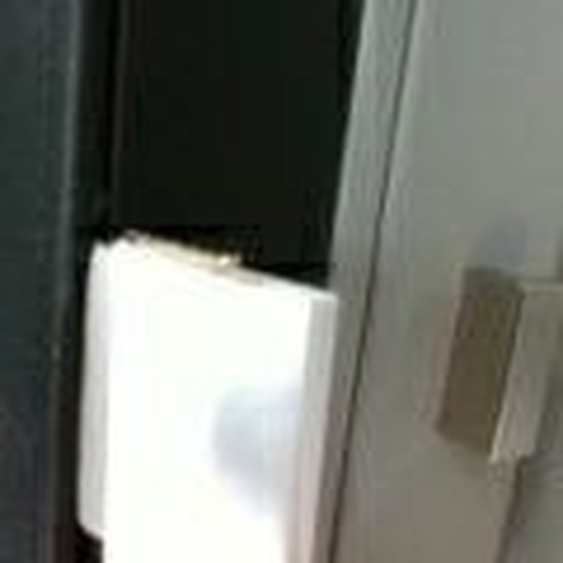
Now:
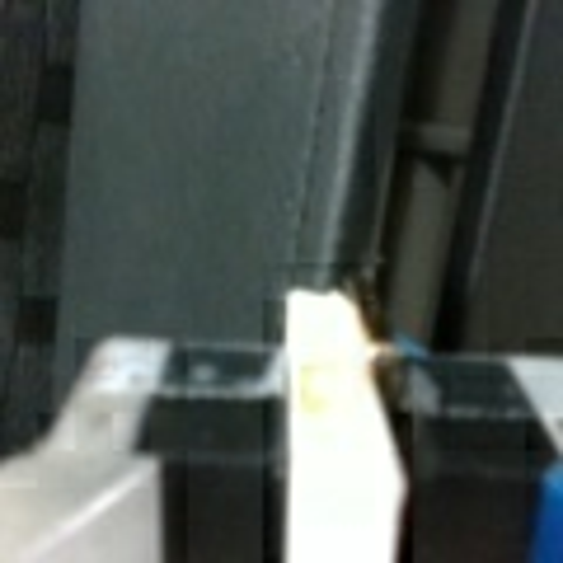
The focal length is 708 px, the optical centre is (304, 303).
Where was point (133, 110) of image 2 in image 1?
out of view
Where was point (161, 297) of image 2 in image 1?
out of view
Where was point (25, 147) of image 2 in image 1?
out of view
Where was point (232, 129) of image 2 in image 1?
out of view
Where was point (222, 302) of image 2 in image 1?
out of view
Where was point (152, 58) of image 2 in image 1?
out of view
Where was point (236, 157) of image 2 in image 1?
out of view
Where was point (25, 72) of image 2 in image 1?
out of view
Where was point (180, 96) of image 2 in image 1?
out of view
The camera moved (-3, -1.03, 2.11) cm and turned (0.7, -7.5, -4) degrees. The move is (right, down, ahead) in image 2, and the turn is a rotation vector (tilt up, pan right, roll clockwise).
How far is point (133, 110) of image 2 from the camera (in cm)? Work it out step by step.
Match in image 1: out of view, so can't triangulate
Depth ≈ 15.9 cm
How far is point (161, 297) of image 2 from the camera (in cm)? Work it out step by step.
Match in image 1: out of view, so can't triangulate
Depth ≈ 14.1 cm
